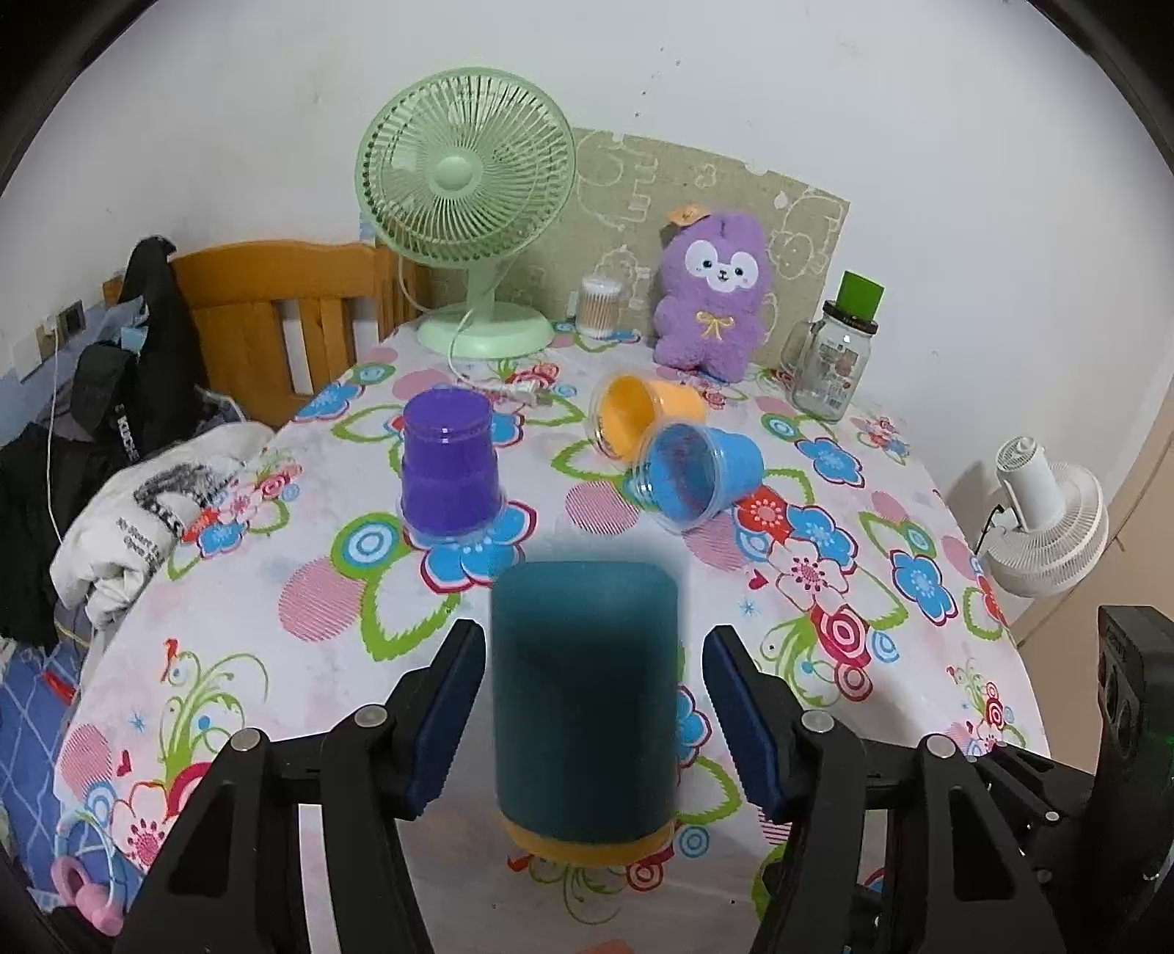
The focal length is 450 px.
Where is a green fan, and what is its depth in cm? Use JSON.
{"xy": [467, 164], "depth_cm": 30.5}
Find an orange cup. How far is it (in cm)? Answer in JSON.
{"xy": [629, 402], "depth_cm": 37.0}
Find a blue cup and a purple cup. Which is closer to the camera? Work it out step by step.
Blue cup: at (690, 472), depth ~ 34.7 cm
Purple cup: at (450, 459), depth ~ 24.9 cm
Compare the depths: 24.9 < 34.7
Closer: purple cup
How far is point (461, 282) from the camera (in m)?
0.588
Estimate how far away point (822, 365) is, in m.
0.472
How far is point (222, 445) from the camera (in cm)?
47.9
